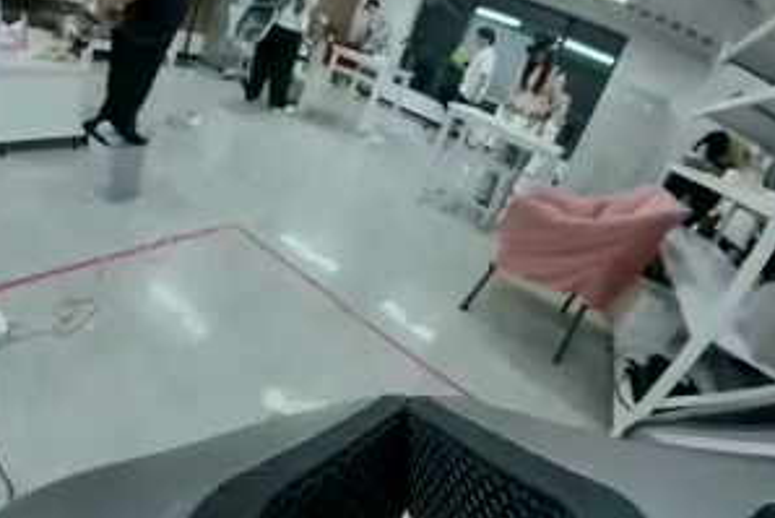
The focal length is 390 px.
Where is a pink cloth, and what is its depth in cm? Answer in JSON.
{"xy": [589, 248], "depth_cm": 146.6}
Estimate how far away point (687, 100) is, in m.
4.265
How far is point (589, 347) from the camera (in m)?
1.804
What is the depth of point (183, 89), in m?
3.101
